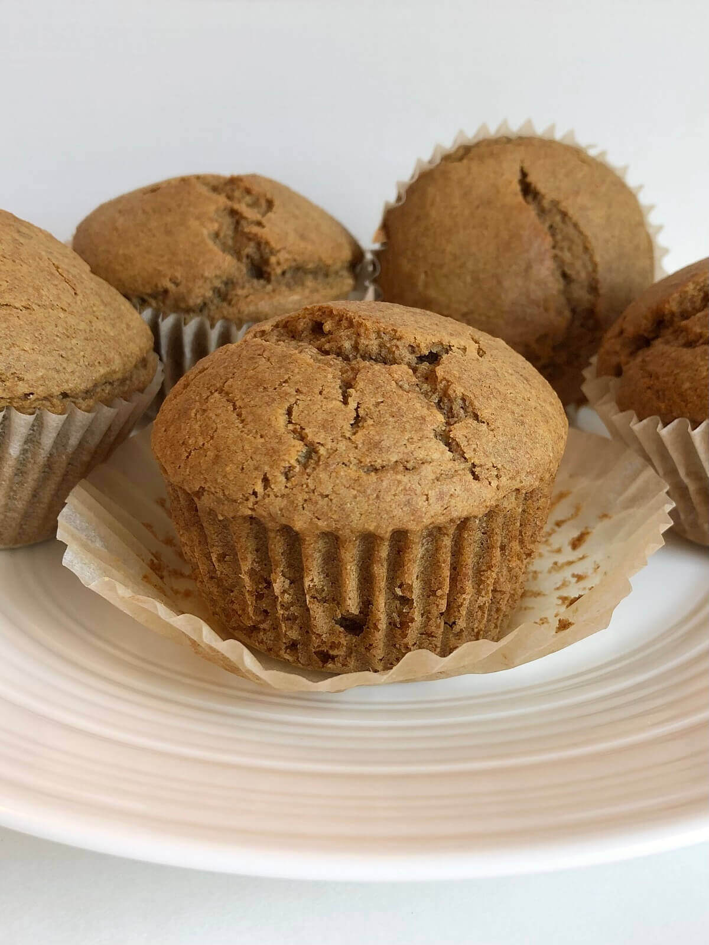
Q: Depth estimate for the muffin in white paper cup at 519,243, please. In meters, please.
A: 0.297 meters
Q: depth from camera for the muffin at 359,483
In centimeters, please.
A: 20.6 centimeters
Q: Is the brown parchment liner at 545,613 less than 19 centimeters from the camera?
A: No
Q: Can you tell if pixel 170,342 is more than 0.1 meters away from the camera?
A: Yes
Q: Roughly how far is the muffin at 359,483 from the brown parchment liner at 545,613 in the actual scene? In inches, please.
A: 2.2 inches
